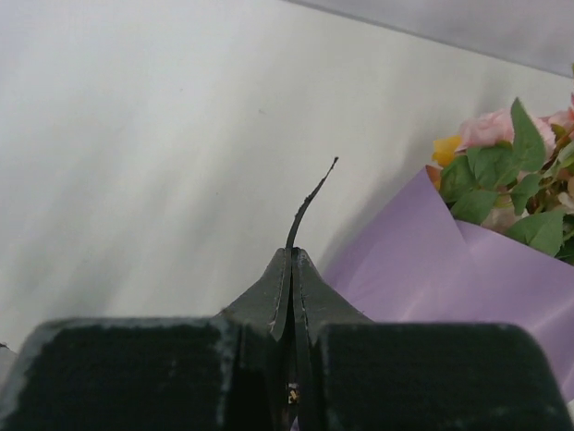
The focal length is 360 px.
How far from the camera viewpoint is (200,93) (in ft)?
1.44

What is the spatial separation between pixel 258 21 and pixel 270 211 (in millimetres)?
269

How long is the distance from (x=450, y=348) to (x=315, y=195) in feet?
1.16

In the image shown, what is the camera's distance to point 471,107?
0.42 meters

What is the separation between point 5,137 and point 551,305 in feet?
1.90

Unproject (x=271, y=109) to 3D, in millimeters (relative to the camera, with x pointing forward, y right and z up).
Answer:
(426, -18, 125)

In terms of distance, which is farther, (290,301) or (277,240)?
(277,240)

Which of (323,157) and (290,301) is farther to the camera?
(323,157)

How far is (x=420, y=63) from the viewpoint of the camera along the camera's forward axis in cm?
44.2

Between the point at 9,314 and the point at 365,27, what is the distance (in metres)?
0.52

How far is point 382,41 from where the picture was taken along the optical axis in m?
0.46

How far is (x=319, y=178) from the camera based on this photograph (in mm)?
393

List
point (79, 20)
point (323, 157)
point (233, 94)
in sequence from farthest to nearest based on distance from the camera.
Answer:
point (79, 20) → point (233, 94) → point (323, 157)

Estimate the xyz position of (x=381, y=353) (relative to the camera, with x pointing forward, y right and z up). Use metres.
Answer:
(0.032, 0.008, -0.012)

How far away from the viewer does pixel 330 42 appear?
0.46 meters

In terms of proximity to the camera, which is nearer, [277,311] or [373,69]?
[277,311]

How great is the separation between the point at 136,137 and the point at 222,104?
0.351 ft

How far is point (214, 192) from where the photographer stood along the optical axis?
392 mm

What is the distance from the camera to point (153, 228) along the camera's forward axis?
0.38 metres

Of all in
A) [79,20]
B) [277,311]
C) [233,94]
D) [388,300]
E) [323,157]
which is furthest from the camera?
[79,20]

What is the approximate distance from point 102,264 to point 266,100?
0.26 m

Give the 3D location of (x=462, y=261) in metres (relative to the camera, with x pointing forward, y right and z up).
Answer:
(0.294, 0.145, -0.038)

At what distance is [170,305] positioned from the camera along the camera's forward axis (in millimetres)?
352
